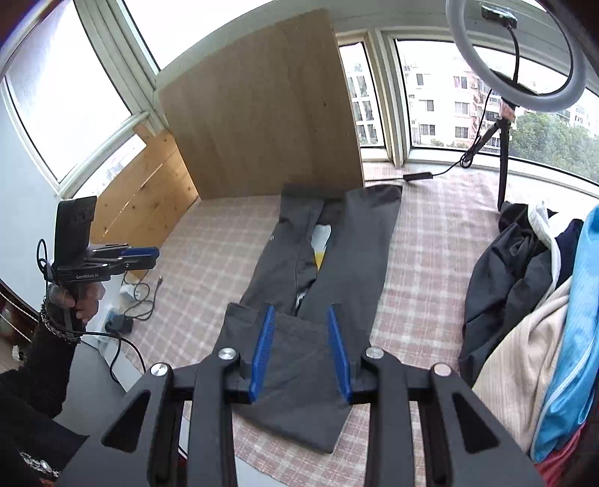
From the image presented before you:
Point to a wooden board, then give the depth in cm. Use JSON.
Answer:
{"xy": [262, 112], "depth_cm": 47.6}

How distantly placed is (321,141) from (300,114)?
0.257 feet

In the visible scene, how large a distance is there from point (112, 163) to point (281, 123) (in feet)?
1.949

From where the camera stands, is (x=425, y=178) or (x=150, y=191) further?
(x=150, y=191)

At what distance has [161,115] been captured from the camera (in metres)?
0.625

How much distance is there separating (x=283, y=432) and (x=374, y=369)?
1.074 ft

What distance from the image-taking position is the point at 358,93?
0.503 m

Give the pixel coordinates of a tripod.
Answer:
(517, 49)

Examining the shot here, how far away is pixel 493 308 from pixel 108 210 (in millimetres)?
942

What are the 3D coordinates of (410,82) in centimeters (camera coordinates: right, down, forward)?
(26.8, -39.9, 40.3)

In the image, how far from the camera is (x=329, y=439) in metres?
0.255

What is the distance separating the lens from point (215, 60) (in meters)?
0.388

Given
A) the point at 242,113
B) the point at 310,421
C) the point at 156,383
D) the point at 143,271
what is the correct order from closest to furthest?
the point at 156,383, the point at 310,421, the point at 242,113, the point at 143,271

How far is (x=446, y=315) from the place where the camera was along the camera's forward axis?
0.316 meters

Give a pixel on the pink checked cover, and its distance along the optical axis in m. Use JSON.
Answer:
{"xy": [431, 262], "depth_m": 0.384}

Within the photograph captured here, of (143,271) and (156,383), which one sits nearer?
(156,383)

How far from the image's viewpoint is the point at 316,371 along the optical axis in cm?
32.9

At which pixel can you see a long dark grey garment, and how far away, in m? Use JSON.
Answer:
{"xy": [337, 262], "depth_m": 0.435}

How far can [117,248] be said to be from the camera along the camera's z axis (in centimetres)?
27.7

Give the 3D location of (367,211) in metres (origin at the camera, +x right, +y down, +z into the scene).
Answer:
(0.150, -0.081, 0.488)

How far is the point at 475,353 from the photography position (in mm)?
236
